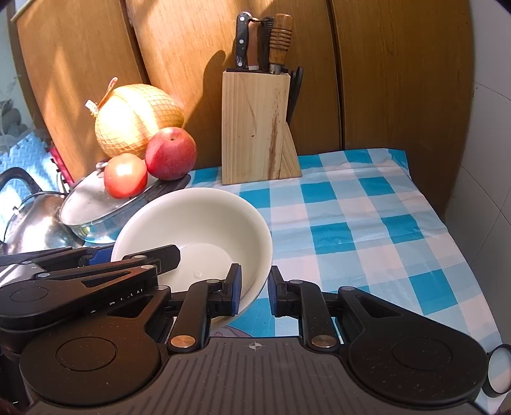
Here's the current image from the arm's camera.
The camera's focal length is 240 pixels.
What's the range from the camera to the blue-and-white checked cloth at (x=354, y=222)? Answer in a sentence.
The blue-and-white checked cloth at (x=354, y=222) lies at roughly 325 mm from the camera.
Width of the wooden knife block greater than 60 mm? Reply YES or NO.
YES
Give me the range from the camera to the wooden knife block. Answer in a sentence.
In camera coordinates, the wooden knife block has a depth of 408 mm.
